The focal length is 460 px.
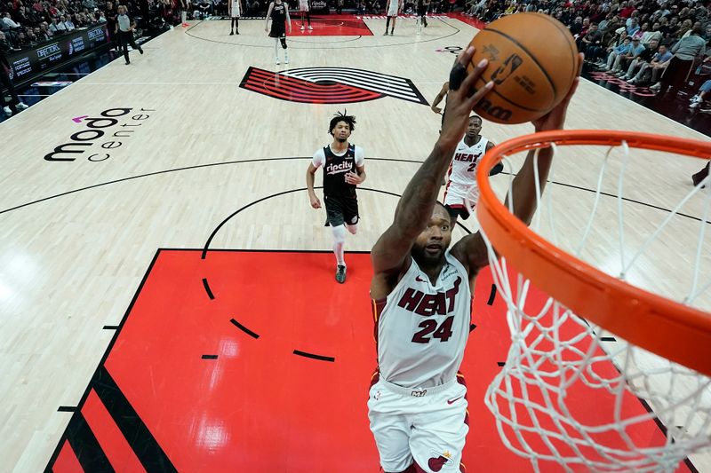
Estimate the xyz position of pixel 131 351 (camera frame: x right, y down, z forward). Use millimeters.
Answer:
(-1843, 953, 3760)

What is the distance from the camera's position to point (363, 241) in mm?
5328

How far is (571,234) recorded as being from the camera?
5484 millimetres

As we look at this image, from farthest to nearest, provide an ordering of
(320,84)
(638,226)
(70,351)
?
1. (320,84)
2. (638,226)
3. (70,351)

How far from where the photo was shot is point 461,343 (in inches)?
84.0

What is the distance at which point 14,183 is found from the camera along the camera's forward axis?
6.44m

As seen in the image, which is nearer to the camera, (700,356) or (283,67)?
(700,356)

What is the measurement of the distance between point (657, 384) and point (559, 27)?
2964 millimetres

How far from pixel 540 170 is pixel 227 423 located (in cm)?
265

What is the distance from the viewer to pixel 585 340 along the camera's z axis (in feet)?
12.9

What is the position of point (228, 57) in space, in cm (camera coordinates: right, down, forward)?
(-388, -550, 1398)

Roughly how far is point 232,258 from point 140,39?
14959 mm

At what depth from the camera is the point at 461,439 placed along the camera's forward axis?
6.91 ft

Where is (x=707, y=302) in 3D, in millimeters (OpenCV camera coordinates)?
(3508, 655, 4539)

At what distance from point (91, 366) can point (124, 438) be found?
0.86 meters

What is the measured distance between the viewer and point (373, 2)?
24750 millimetres

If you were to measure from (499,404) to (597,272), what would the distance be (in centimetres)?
268

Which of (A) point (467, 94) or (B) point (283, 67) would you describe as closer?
(A) point (467, 94)

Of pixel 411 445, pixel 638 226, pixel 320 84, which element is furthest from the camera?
pixel 320 84

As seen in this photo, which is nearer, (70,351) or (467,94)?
(467,94)

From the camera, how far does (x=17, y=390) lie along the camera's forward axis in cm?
344

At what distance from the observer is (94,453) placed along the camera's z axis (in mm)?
2965

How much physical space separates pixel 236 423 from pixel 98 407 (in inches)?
39.9
